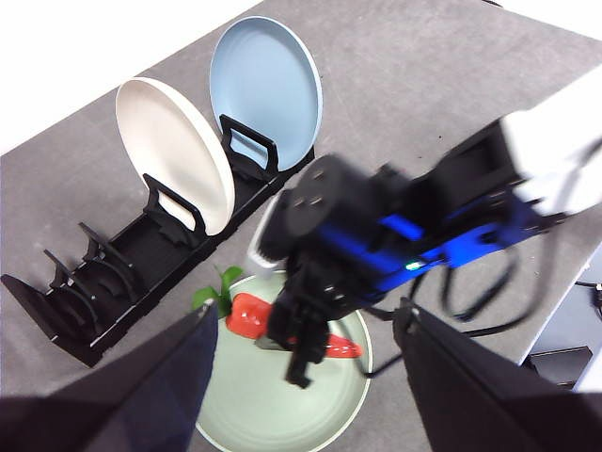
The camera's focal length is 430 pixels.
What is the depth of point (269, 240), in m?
0.319
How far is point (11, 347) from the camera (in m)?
0.510
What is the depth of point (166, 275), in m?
0.526
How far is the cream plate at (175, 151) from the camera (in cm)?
50.3
